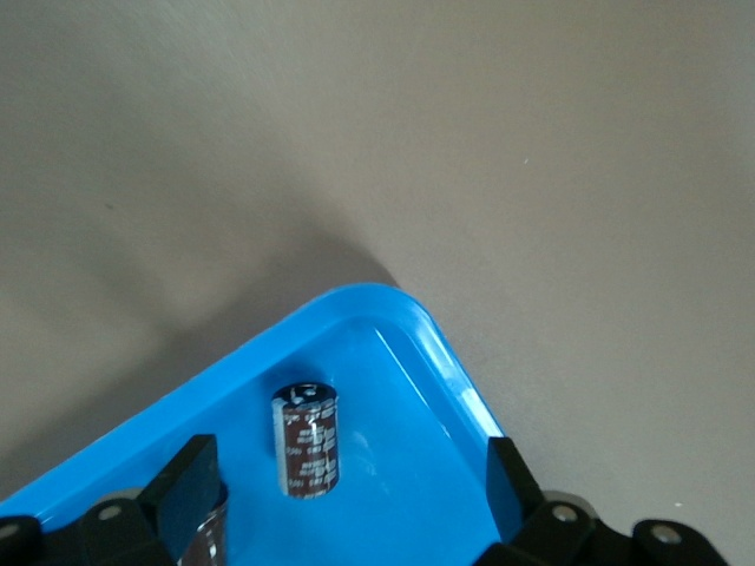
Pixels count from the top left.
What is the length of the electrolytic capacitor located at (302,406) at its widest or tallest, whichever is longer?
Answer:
~0.052m
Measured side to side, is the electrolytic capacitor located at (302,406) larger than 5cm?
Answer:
Nope
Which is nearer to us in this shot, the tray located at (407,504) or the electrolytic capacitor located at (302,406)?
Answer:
The electrolytic capacitor
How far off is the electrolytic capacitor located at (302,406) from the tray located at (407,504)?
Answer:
~0.096m
